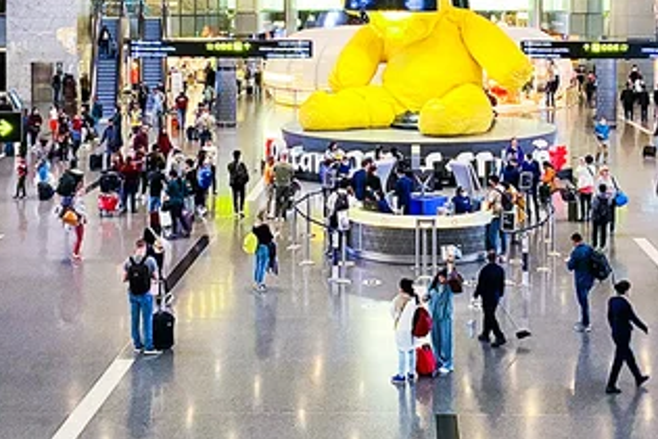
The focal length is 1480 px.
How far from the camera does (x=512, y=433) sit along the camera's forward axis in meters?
11.8

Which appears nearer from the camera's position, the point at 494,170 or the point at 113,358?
the point at 113,358

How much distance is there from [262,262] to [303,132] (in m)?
13.4

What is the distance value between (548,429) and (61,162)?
826 inches

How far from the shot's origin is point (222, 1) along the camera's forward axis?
2733 inches

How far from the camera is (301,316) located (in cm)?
1657

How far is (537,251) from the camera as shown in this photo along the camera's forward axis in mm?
20980

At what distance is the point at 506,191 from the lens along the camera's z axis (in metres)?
21.0

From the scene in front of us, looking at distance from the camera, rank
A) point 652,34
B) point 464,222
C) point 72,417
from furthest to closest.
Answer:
point 652,34 > point 464,222 > point 72,417

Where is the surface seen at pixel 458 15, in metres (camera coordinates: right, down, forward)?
(2.71, -4.27, 30.80)

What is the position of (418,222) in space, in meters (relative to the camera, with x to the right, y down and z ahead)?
(1.22, 0.04, 19.98)

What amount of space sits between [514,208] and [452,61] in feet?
33.4

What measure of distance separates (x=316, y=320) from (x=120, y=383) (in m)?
3.31

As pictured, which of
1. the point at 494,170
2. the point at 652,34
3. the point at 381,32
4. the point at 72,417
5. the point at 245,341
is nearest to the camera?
the point at 72,417

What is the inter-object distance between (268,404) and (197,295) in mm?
5315

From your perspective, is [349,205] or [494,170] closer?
[349,205]

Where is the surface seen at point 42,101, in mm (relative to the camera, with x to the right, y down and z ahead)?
(-8213, -3409, 43123)

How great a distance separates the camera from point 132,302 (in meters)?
14.7

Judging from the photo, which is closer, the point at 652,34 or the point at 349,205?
the point at 349,205

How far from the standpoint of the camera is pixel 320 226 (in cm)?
2351

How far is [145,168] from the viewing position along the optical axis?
86.1ft

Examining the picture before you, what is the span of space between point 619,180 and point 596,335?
559 inches

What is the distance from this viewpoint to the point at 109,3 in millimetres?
61159
